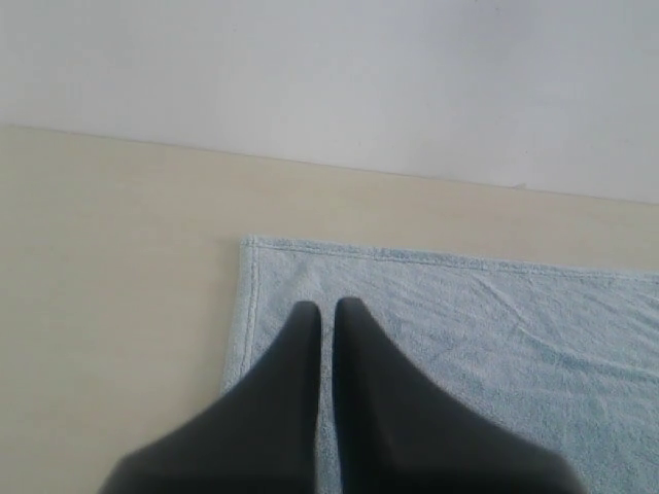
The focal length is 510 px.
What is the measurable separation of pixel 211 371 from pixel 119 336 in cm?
9.7

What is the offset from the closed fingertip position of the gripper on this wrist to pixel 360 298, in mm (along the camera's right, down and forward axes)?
(36, 52, 448)

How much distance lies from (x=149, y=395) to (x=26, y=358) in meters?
0.118

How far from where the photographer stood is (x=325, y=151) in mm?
787

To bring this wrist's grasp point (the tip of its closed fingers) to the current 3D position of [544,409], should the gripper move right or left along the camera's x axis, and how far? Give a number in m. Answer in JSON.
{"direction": "right", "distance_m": 0.201}

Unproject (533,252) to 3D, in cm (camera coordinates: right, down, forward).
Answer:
(27.4, 3.8, 67.8)

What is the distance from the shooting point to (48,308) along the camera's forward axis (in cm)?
50.1

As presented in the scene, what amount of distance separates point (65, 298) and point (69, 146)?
32.4 cm

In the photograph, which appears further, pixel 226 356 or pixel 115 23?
pixel 115 23

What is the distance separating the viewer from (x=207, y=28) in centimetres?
67.9

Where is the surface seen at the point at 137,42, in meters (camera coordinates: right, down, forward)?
(-0.258, -0.247, 0.694)

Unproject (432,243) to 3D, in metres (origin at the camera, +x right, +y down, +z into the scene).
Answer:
(0.139, 0.025, 0.668)

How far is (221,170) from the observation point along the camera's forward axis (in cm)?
75.3

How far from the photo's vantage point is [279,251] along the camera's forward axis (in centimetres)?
61.6

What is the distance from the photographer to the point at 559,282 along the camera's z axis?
2.068 ft

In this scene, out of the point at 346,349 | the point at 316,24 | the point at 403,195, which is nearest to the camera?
the point at 346,349

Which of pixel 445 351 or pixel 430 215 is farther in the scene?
pixel 430 215

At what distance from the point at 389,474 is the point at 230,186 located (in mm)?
689

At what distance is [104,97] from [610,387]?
0.737 meters

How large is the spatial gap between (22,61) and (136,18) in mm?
184

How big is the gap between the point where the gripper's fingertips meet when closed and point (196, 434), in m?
0.060

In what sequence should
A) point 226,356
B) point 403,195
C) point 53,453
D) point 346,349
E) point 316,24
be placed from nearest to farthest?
point 346,349 < point 53,453 < point 226,356 < point 316,24 < point 403,195

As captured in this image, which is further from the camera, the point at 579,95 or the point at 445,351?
the point at 579,95

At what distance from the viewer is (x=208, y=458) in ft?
0.180

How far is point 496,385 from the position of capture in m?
0.493

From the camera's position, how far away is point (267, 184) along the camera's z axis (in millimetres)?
737

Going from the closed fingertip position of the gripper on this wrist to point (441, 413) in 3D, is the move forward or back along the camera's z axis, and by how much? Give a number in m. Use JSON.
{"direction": "back", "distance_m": 0.050}
